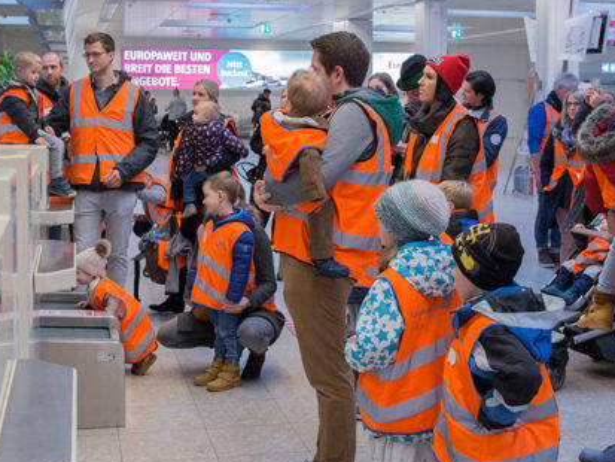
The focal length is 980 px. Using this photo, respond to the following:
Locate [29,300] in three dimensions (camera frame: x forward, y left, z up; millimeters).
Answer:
(3531, 988, -242)

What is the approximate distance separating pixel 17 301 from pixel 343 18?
21.6 meters

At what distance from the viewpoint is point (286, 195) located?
363cm

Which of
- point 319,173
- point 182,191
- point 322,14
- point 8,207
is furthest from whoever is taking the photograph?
point 322,14

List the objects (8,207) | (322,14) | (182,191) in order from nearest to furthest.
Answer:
(8,207) < (182,191) < (322,14)

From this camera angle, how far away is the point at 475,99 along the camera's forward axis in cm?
688

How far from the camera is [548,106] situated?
936 cm

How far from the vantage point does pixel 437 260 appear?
9.19 ft

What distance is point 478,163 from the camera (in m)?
5.36

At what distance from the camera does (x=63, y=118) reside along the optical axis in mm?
6556

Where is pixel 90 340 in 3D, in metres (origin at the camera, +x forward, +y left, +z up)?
(4.64, 1.01, -0.51)

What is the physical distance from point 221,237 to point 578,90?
15.5ft

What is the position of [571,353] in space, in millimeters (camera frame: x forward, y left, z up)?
(6088, -1640, -758)

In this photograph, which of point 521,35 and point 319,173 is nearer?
point 319,173

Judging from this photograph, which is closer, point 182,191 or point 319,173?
point 319,173

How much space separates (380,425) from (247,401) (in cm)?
230

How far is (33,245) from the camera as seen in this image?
12.9 feet

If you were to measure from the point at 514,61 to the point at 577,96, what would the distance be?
75.7ft

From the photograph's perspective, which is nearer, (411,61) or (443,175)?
(443,175)

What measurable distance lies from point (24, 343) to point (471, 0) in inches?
695

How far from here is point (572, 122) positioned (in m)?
8.53

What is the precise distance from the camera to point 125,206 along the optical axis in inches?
254

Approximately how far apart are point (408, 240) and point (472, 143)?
2520 mm
